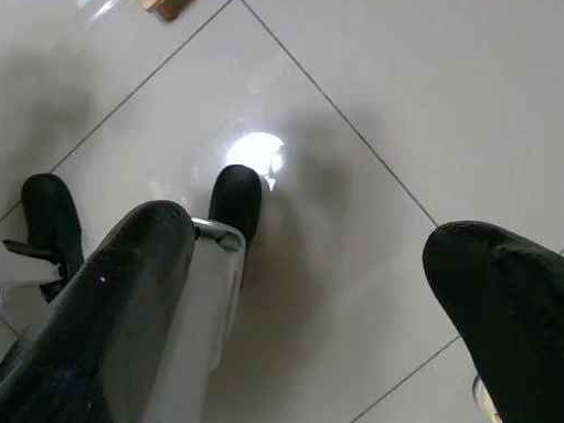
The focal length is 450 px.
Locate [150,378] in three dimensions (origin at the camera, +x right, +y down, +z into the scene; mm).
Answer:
(-23, 29, 76)

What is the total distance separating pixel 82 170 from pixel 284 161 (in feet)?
0.94

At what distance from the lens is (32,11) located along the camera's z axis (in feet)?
1.93

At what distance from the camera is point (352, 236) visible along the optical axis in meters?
0.62

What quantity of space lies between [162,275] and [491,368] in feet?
0.20

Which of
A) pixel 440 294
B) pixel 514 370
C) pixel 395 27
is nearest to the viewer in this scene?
pixel 514 370

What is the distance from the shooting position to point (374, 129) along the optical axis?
59.8 centimetres

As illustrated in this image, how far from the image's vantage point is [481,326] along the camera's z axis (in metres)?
0.08

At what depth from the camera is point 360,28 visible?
0.58m

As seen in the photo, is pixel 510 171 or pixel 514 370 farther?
pixel 510 171

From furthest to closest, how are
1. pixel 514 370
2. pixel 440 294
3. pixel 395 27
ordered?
pixel 395 27, pixel 440 294, pixel 514 370

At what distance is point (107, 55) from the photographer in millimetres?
595

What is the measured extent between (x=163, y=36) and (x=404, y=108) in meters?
0.34

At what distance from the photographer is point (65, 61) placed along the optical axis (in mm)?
597

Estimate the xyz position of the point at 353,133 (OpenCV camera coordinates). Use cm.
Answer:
(9.8, -10.7, 60.2)

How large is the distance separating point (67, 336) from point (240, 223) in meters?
0.55

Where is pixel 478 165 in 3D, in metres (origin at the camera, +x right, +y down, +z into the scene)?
(0.268, -0.063, 0.600)

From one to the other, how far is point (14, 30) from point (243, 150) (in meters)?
0.35

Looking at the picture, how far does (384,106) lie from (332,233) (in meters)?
0.19

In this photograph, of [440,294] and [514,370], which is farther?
[440,294]

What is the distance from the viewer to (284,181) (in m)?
0.61

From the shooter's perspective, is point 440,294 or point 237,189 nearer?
point 440,294

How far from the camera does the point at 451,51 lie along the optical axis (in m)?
0.58
